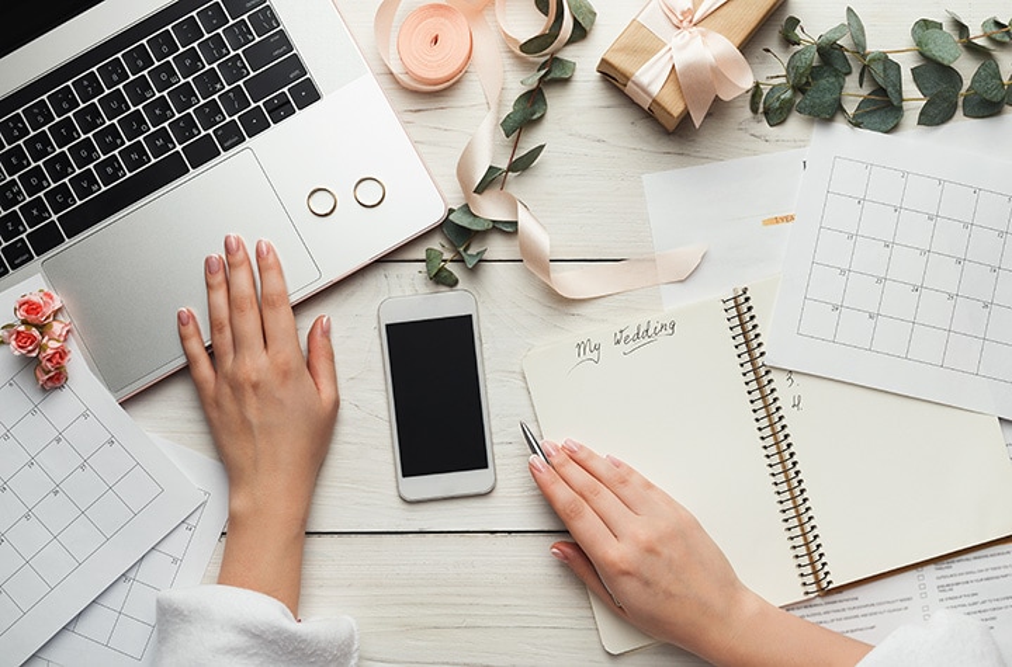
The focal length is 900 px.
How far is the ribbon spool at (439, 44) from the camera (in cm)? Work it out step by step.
Edges: (434, 3), (434, 85)
Real span across the view: about 7.3 cm
Span in the image = 85 - 3 = 82 px
Depth = focal length * real span / span in the image = 900 * 7.3 / 82 = 80.1 cm
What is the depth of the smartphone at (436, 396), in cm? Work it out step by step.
Edges: (425, 294), (448, 499)
Real span across the view: about 18.1 cm
Span in the image = sqrt((448 - 425)^2 + (499 - 294)^2) = 206 px
Depth = focal length * real span / span in the image = 900 * 18.1 / 206 = 79.1 cm
